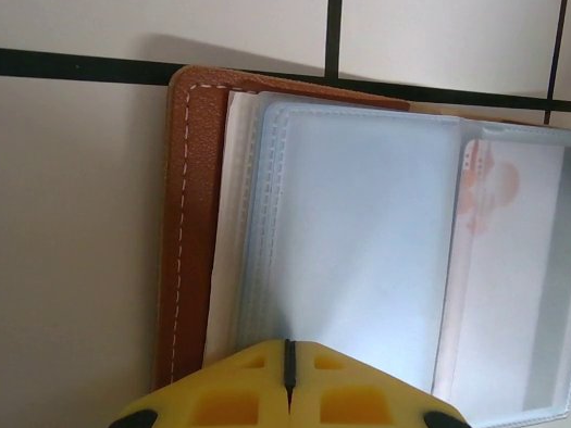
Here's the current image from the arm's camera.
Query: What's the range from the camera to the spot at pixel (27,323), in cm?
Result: Approximately 7.2 centimeters
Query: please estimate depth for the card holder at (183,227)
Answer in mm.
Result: Approximately 77 millimeters
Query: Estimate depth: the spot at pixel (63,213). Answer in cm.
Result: Approximately 7.1 centimeters
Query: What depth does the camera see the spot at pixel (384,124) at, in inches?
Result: Approximately 3.7 inches
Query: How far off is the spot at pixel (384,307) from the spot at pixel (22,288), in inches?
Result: Approximately 3.0 inches
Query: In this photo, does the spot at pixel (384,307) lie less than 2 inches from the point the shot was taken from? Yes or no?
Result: No
